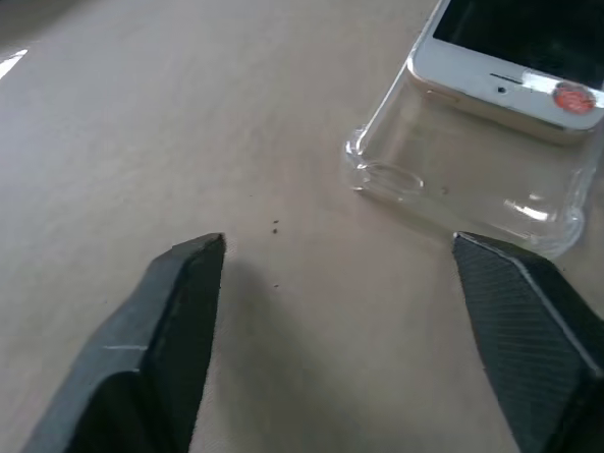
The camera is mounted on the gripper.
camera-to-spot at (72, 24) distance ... 16 centimeters
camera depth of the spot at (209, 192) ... 12 centimeters
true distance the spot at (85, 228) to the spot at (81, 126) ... 4 centimeters
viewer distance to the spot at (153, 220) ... 11 centimeters
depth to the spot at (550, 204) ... 11 centimeters
